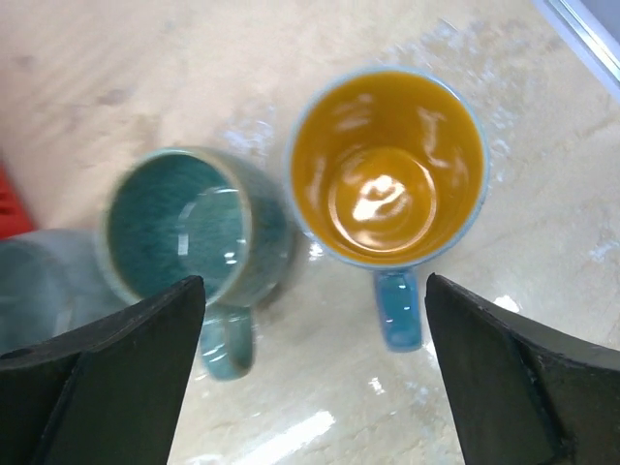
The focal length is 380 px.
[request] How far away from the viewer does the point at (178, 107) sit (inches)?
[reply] 11.8 in.
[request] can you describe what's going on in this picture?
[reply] a dark two-fingered gripper is pointing down at a pale, shiny, scuffed surface with some mugs on it. one mug is upright with its inside showing, another is tilted beside it, and a greyish object is partly visible at the left edge. there's also a bit of something red on the left.
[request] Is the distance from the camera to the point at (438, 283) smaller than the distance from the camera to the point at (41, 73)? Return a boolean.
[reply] True
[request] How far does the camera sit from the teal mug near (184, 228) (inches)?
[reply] 11.1 in.
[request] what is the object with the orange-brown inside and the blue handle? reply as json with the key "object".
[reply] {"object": "mug"}
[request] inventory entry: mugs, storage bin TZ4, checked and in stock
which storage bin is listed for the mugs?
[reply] the mugs are listed in storage bin TZ4.
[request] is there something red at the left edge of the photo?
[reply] yes, there is
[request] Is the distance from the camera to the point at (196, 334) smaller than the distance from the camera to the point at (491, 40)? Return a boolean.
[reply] True
